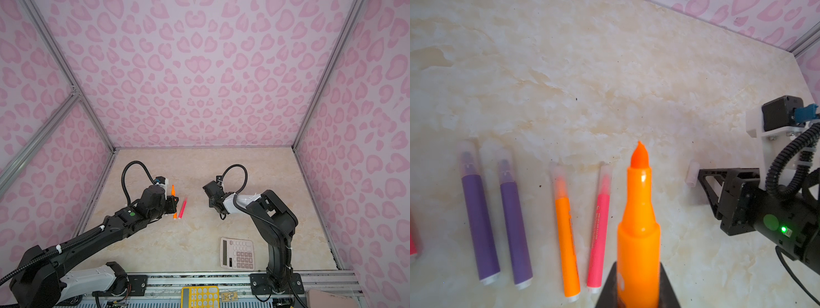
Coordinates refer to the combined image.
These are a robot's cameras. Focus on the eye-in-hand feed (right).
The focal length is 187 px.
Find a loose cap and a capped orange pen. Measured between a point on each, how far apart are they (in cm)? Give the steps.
Loose cap: pixel (692, 175), depth ~ 30.2 cm
Capped orange pen: pixel (567, 245), depth ~ 19.8 cm
Difference across the image ~ 17.6 cm
Depth difference = 30.2 - 19.8 = 10.4 cm
Distance = sqrt(difference across the image**2 + depth difference**2) = sqrt(17.6**2 + 10.4**2) = 20.4 cm
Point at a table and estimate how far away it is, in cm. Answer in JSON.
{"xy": [607, 70], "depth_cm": 30.5}
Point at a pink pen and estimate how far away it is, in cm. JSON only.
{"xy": [598, 238], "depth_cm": 21.4}
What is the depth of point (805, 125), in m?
0.187
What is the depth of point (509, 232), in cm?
18.4
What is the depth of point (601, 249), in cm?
21.2
